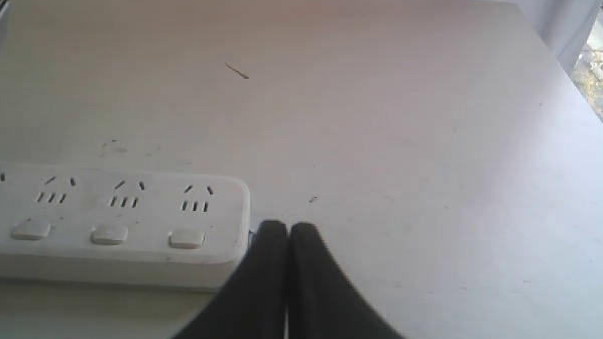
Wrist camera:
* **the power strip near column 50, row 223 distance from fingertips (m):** 0.20
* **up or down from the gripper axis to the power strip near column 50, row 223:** down
